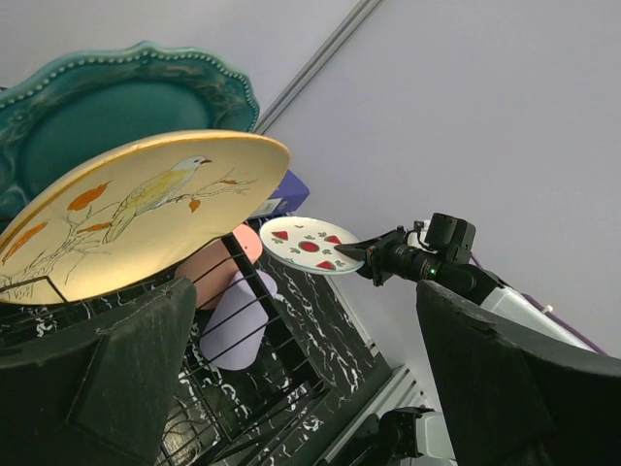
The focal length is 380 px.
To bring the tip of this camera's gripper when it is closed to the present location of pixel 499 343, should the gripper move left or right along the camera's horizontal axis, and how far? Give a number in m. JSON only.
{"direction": "right", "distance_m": 0.045}

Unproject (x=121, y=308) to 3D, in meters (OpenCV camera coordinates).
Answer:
(-0.053, 0.020, 0.105)

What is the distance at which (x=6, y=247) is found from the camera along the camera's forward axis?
185 millimetres

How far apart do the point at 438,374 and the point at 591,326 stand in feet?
2.545

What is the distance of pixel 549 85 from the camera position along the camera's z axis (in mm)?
699

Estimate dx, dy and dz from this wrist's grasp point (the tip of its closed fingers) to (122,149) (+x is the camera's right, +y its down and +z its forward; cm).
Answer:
(-8.2, -5.8, 1.7)

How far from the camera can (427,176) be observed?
0.841 metres

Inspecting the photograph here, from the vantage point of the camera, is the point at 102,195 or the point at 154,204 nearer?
the point at 102,195

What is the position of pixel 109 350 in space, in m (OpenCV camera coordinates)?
(-0.045, 0.026, 0.084)

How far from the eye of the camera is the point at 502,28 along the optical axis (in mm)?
729

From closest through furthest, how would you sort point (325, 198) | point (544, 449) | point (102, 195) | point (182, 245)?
point (544, 449)
point (102, 195)
point (182, 245)
point (325, 198)

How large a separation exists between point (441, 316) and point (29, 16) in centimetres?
67.6

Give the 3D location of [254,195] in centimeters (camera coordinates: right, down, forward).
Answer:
(-4.9, -3.5, 32.5)

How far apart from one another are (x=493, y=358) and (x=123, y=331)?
0.290 feet

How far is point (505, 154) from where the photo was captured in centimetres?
75.3

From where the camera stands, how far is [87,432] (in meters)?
0.076

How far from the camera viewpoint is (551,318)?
0.505 m

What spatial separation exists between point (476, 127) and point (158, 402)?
0.814 metres

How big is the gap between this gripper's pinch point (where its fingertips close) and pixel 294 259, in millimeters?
525

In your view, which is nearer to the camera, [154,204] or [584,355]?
[584,355]

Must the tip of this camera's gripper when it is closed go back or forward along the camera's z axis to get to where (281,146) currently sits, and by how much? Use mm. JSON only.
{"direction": "forward", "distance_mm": 96}

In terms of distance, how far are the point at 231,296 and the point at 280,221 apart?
267 millimetres

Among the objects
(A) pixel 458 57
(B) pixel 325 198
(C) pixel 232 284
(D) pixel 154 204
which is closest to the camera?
(D) pixel 154 204

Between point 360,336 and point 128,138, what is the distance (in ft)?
2.345

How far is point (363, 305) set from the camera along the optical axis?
0.957 metres

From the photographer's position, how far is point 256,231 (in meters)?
0.813

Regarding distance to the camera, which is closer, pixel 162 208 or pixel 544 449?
pixel 544 449
